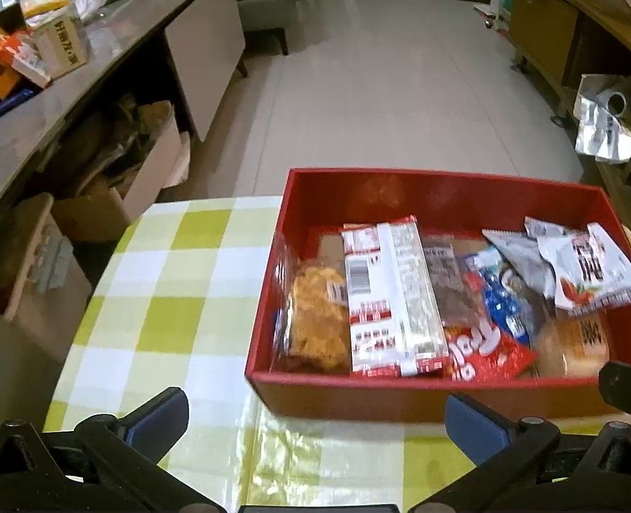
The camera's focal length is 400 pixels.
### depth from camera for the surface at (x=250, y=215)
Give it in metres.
Close to 0.399 m.

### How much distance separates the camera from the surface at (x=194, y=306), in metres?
0.332 m from the camera.

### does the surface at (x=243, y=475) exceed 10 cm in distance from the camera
Yes.

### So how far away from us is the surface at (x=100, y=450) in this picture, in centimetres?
Looks like 7.2 cm.

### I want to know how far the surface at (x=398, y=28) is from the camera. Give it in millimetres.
Roughly 1484 mm from the viewpoint.

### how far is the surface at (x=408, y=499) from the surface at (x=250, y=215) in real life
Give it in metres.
I get 0.295 m.

